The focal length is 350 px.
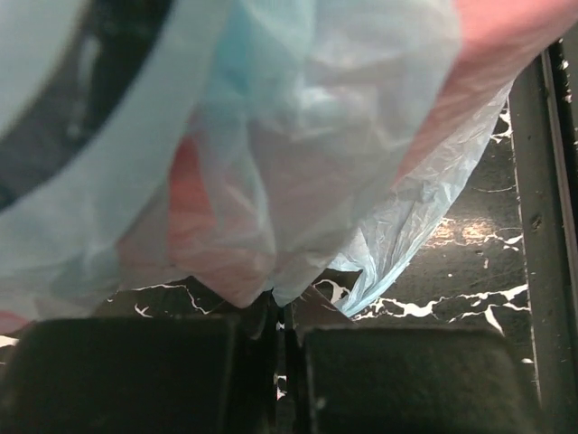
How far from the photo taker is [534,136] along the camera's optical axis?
0.261 metres

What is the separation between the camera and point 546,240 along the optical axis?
0.807 feet

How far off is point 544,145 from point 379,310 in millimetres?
176

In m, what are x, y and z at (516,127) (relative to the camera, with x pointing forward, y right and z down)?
(0.263, 0.170, -0.070)

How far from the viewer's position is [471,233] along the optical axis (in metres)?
0.245

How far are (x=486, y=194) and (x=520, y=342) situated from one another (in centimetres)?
10.1

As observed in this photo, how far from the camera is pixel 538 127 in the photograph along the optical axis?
0.262m

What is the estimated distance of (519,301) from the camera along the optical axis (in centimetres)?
23.5

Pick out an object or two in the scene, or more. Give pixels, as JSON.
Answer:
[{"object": "bag", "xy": [298, 136]}]

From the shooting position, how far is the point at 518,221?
0.246 meters

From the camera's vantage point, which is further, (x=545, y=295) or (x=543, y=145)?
(x=543, y=145)

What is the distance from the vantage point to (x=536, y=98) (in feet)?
0.875

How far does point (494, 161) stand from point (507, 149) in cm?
1.4

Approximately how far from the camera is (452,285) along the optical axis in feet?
0.784

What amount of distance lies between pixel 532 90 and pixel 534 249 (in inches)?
4.83

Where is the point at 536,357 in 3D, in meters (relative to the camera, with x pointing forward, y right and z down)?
(0.228, 0.162, 0.090)

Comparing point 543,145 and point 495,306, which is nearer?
point 495,306
